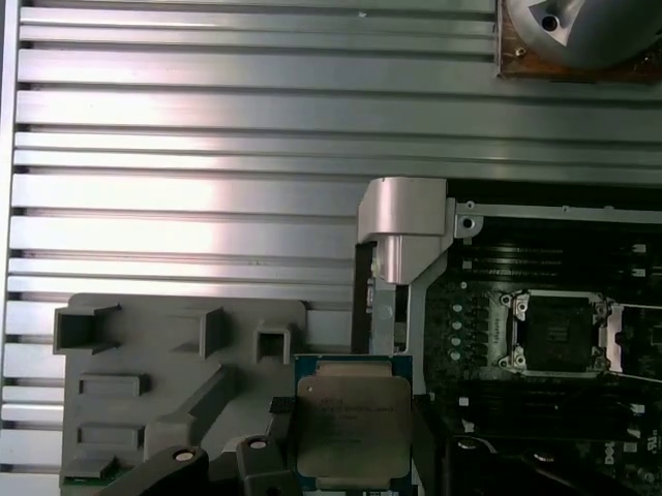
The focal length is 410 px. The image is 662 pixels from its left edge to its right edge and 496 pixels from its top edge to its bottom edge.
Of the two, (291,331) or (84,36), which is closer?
(291,331)

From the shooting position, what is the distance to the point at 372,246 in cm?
35.4

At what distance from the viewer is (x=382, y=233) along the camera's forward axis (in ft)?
0.708

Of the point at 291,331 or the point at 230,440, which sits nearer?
the point at 291,331

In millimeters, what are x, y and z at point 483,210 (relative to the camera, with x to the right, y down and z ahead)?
(80, -22, 212)

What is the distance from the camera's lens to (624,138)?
386 mm

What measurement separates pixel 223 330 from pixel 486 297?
23.7 cm

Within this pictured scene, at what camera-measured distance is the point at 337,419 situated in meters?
0.151

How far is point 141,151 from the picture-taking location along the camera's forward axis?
385 millimetres

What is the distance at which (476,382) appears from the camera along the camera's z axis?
14.07 inches

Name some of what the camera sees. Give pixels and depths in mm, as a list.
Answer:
- cpu (352,426): 151 mm

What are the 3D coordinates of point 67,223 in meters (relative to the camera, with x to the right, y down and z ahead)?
(-0.246, -0.027, 0.383)

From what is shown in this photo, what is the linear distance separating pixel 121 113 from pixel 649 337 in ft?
1.717

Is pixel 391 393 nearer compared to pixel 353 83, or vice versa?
pixel 391 393

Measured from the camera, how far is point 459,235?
0.702 feet

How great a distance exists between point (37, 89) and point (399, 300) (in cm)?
40.1

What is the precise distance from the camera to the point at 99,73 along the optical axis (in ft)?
1.271

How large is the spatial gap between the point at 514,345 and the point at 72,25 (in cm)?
50.6
